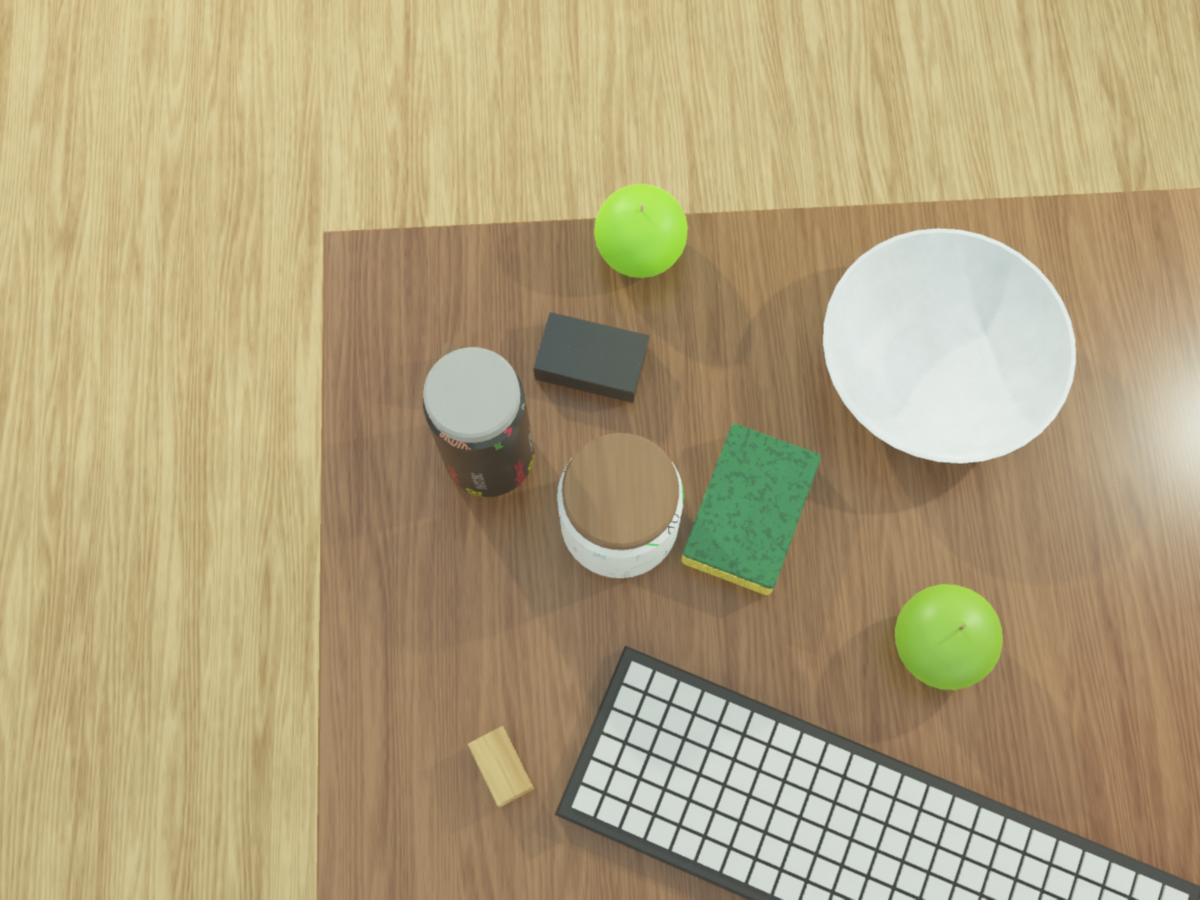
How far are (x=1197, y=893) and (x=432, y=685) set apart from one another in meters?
0.556

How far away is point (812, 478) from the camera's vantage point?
1.001 metres

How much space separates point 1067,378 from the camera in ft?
3.274

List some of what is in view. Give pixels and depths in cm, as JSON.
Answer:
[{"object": "sponge", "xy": [751, 509], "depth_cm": 99.4}, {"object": "block", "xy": [591, 357], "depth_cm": 103.5}]

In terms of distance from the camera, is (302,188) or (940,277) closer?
(940,277)

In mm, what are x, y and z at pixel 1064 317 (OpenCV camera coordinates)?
(350, -100, 1011)

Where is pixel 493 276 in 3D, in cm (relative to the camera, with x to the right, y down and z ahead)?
(-8.6, -14.0, 108.4)

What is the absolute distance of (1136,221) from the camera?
1.095 m

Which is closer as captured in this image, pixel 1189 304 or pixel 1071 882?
pixel 1071 882

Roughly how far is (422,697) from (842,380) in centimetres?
39.5

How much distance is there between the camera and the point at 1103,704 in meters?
0.979

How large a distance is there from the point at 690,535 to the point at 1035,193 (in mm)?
1147

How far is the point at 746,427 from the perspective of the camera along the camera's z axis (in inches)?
39.90

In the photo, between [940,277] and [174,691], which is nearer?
[940,277]

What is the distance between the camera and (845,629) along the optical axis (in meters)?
0.997

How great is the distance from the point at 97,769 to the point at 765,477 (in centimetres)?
107.4

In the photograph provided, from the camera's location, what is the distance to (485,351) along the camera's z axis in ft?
2.972

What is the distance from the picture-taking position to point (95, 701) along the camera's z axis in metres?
1.696
